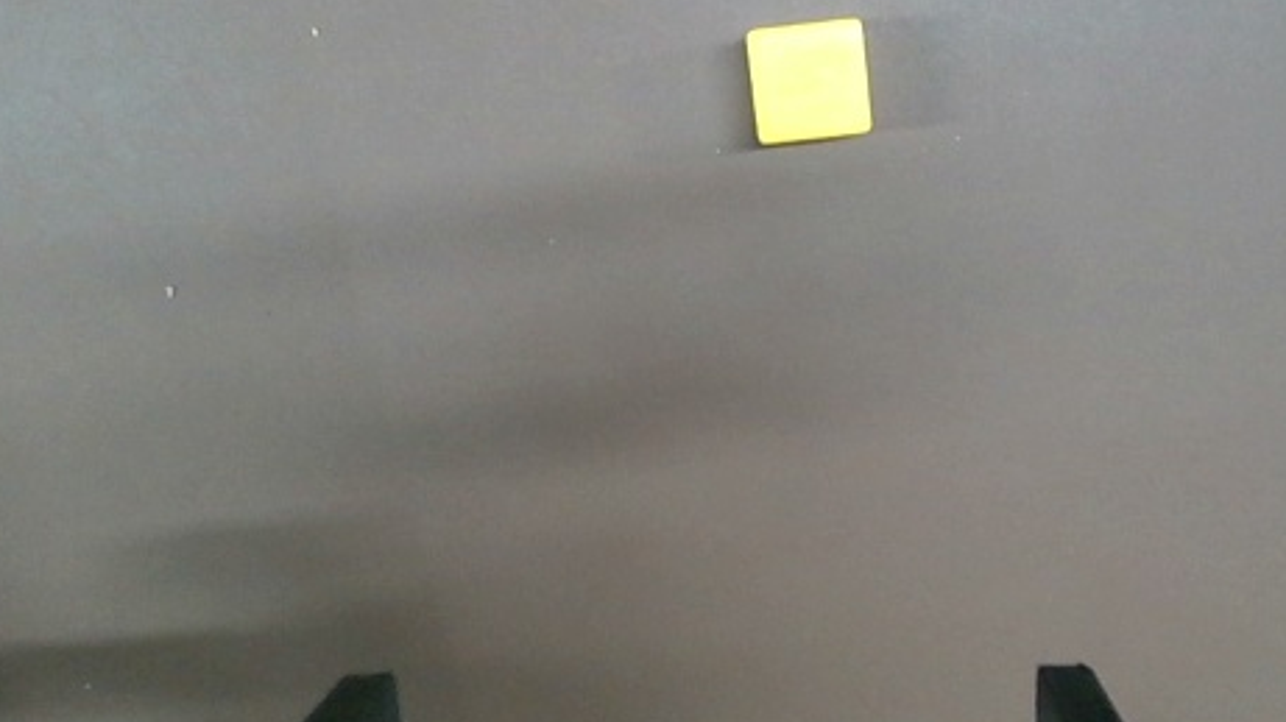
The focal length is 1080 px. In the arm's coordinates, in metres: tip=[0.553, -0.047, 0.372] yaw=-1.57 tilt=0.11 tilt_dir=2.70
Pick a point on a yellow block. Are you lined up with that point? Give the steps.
Yellow block: at (813, 82)
Where the gripper would land: (795, 255)
Error right in the image ≈ 0.010 m
Error up in the image ≈ 0.084 m
Image right, in the arm's axes = (cos(yaw), sin(yaw)) = (cos(-1.57), sin(-1.57)) = (0.001, -1.000)
Image up, in the arm's axes = (-sin(yaw), cos(yaw)) = (1.000, 0.001)
Move = error right × image right + error up × image up = 0.010 × (0.001, -1.000) + 0.084 × (1.000, 0.001) = (0.084, -0.010) m
Goal = tip + move = (0.553, -0.047) + (0.084, -0.010) = (0.637, -0.057) m
Distance to move = √(0.084² + (-0.010)²) = 0.085 m
Lined up (within 0.02 m)? 0.085 ≥ 0.02, so no
